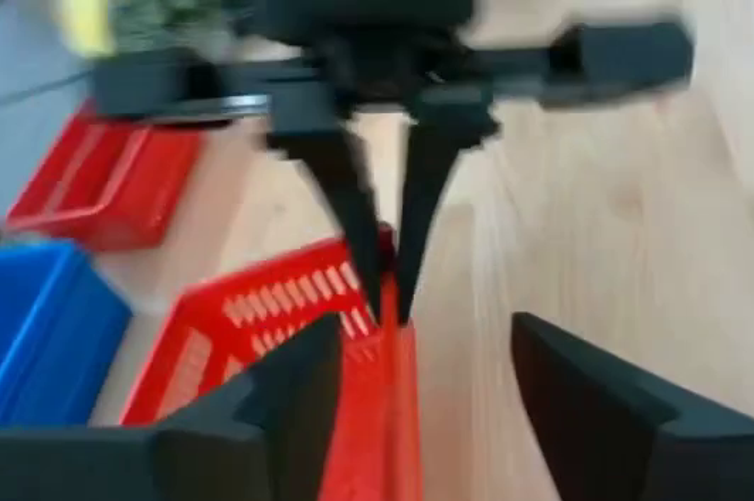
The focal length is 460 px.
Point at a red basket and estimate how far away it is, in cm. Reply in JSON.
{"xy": [72, 191], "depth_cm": 40.8}
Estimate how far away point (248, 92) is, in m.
0.151
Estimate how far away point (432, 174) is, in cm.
14.4
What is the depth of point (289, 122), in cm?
13.7
